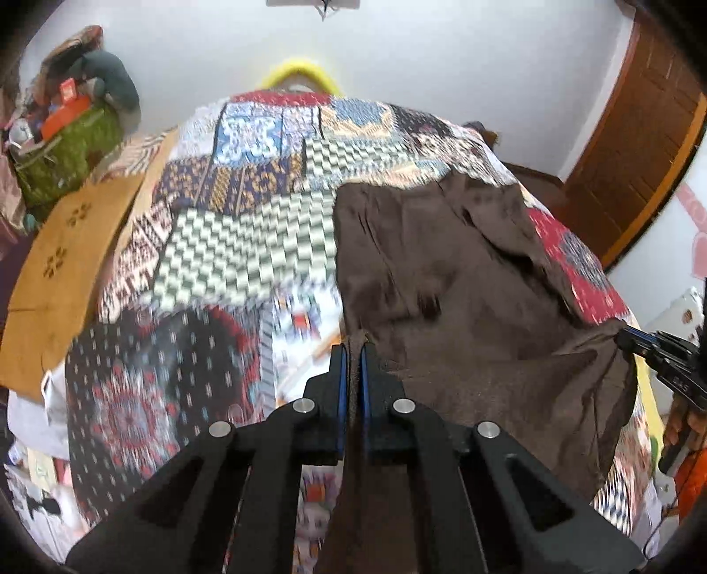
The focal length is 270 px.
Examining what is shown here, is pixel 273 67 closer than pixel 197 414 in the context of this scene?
No

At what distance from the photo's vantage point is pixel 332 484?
144 millimetres

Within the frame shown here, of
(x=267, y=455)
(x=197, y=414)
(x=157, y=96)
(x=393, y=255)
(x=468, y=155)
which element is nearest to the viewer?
(x=267, y=455)

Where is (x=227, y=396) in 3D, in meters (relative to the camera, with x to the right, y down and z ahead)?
(-0.099, 0.088, 0.184)

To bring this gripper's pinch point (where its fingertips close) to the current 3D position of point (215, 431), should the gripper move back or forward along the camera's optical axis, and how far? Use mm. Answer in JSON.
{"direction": "back", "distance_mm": 69}

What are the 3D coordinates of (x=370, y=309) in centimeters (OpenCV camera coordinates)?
(1.3, 2.0, 21.9)

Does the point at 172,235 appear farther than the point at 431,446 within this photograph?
Yes

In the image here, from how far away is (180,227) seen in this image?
338 millimetres

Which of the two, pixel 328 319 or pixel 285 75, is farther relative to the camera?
pixel 285 75

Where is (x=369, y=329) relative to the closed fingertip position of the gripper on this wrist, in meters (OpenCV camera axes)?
(0.011, -0.001, 0.073)

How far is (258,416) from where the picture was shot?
0.585 ft

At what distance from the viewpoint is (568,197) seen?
1.69 m

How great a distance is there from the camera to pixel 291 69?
967 mm

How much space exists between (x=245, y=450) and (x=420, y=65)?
156.7 cm

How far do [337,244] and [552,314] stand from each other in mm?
248

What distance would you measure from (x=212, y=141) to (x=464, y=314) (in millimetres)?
532

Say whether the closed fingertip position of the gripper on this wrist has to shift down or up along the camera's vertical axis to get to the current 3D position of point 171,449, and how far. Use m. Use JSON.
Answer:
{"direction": "down", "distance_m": 0.102}

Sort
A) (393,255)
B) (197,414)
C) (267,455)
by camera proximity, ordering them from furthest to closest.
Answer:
(393,255) → (197,414) → (267,455)

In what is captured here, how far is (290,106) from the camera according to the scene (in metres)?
0.52

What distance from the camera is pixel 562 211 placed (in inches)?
62.08

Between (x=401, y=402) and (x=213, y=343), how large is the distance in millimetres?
193

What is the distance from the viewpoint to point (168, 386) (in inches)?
7.32

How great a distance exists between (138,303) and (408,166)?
0.42 meters

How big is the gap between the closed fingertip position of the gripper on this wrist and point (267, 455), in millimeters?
79

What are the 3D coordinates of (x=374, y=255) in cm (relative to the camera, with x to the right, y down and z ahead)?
(1.9, -2.7, 25.3)

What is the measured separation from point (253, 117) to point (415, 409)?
0.59 meters

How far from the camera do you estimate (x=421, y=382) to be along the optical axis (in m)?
0.16
